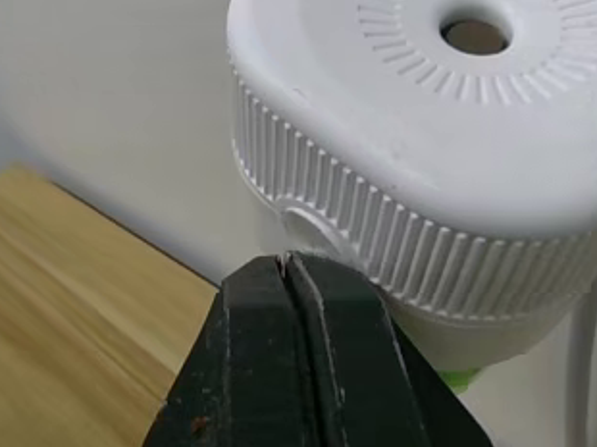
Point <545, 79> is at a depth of 0.088 meters.
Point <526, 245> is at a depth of 0.079 meters.
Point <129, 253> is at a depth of 0.475 meters.
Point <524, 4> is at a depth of 0.092 meters.
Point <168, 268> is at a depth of 0.456 meters.
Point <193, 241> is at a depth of 0.468 meters.
